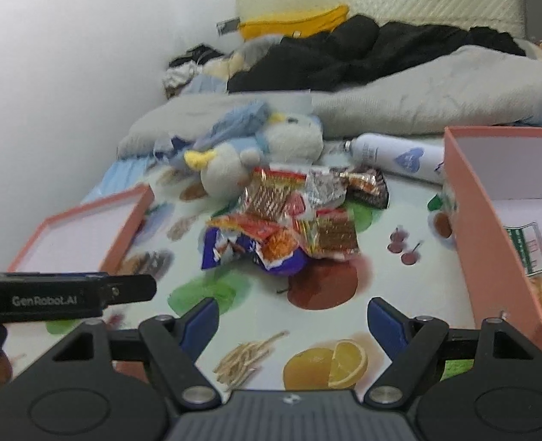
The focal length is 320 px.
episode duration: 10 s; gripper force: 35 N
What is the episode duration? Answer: The episode duration is 10 s.
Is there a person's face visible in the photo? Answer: No, there is no person's face visible in the photo.
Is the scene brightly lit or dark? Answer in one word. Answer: Bright
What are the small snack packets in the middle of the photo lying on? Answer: A floral-patterned cloth
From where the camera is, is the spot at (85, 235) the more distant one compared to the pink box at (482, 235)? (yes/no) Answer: Yes
